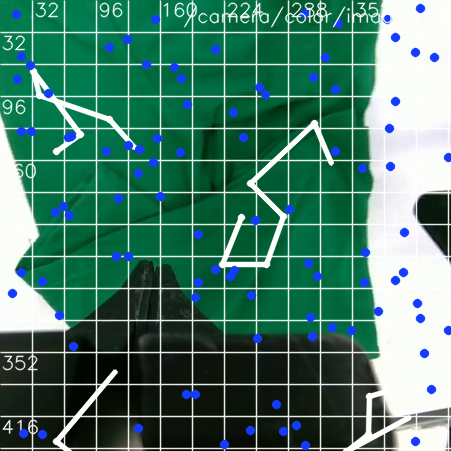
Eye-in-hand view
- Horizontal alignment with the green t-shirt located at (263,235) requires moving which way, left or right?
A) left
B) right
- B)
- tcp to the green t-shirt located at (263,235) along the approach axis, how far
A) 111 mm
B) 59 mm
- B)
